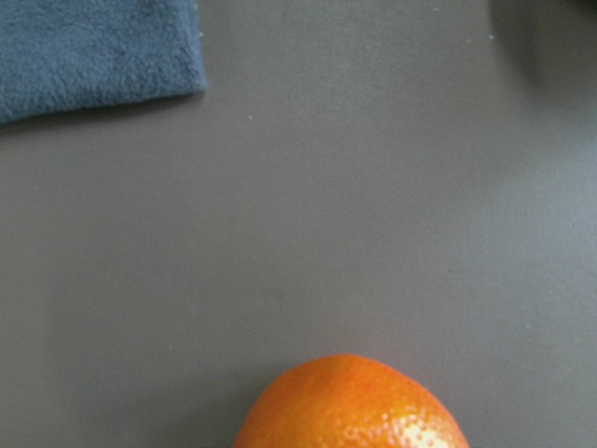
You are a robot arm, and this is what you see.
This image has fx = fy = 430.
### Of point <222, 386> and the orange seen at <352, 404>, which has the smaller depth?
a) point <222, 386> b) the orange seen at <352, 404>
b

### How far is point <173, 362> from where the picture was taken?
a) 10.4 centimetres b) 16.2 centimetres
b

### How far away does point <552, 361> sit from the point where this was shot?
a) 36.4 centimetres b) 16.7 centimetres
b

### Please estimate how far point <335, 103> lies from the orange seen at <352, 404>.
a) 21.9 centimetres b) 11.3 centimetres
b

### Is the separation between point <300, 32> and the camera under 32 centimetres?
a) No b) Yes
b

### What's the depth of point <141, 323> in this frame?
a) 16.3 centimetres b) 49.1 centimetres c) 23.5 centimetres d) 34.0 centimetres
a

